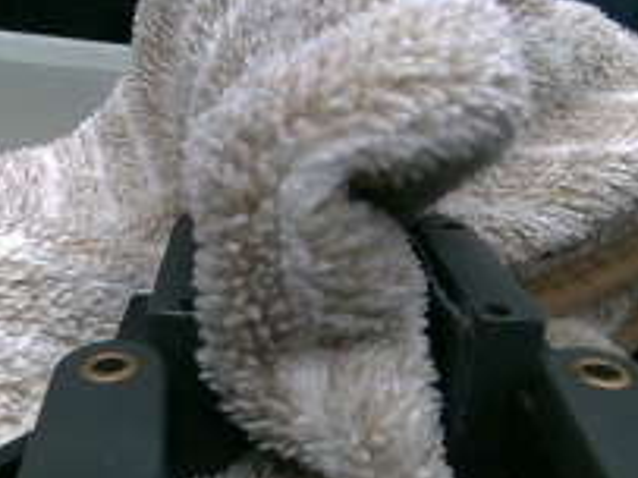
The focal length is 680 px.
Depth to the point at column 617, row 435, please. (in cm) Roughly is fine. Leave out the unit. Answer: 7
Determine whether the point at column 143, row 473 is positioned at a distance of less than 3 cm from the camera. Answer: No
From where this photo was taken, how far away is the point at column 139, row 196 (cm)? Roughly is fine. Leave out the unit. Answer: 15
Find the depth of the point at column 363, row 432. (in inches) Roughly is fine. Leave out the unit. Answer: 3
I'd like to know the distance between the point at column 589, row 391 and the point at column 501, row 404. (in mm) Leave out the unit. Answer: 11
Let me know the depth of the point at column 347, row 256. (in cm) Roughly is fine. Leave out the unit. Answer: 7
